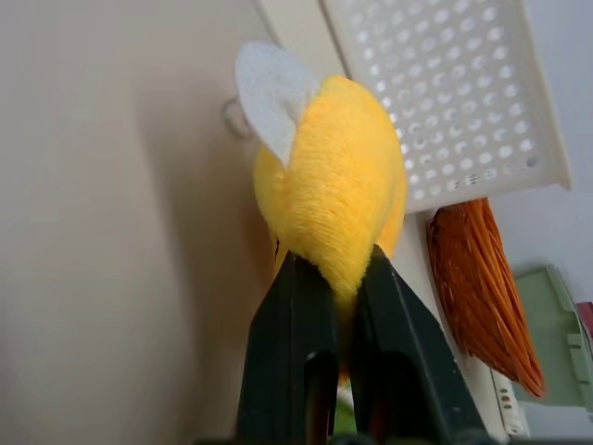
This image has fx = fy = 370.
Query: Who's farther from the camera here, point (318, 273) or point (184, 247)?
Result: point (184, 247)
Query: From this vantage point, how far off is point (172, 247), in centimeters? Roughly is fine. Just the number.
Result: 10
Query: What's the depth to point (288, 87), in centimeters? Roughly is fine. Just the number.
Result: 9
Query: Need depth of point (337, 101) from the camera. [centimeters] Roughly is fine. Just the number.
Result: 9
Query: Check if point (397, 87) is closer to camera than point (489, 232).
Result: yes
Query: Using depth, how far is point (172, 247) from point (318, 273), in centimeters? Roughly is fine. Just the number.
Result: 5
